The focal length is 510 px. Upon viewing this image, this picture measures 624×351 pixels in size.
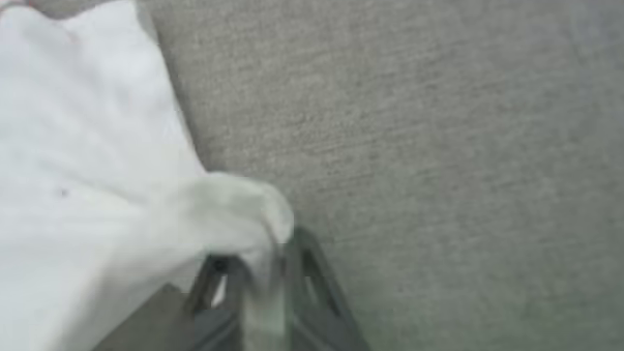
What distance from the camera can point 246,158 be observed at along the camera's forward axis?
12.7cm

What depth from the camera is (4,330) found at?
0.112m

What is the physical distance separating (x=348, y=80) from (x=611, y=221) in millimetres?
67

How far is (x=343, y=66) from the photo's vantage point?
0.437ft

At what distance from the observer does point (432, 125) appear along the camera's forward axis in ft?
0.406

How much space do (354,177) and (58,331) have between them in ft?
0.257

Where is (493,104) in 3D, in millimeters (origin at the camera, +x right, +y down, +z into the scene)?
(42, -17, 124)

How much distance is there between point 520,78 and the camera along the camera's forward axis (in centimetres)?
12.5

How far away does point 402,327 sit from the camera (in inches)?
4.25

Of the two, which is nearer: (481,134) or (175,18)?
(481,134)

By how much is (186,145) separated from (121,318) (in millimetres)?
45

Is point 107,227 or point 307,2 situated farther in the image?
point 307,2

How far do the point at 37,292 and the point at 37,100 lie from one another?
0.054 m

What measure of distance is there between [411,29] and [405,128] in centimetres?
2.8

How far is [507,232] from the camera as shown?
0.113 metres

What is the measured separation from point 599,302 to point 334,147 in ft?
0.214

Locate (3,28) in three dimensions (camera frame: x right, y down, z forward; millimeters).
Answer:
(-91, -44, 142)

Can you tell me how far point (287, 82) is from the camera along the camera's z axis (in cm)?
13.3

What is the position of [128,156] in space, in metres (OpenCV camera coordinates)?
(-0.047, -0.005, 0.125)

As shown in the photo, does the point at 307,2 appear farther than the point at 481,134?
Yes

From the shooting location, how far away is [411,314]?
10.9cm
